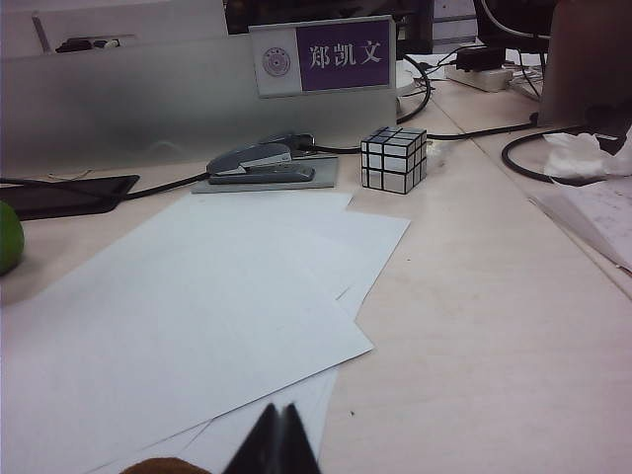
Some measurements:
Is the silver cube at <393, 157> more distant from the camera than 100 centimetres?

no

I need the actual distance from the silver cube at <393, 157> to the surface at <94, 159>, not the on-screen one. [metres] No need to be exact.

0.45 metres

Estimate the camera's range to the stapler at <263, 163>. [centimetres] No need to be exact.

56 centimetres

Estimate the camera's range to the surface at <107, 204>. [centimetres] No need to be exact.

55 centimetres

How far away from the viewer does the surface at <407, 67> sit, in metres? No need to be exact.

1.06 metres

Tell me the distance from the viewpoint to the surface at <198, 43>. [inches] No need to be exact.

23 inches

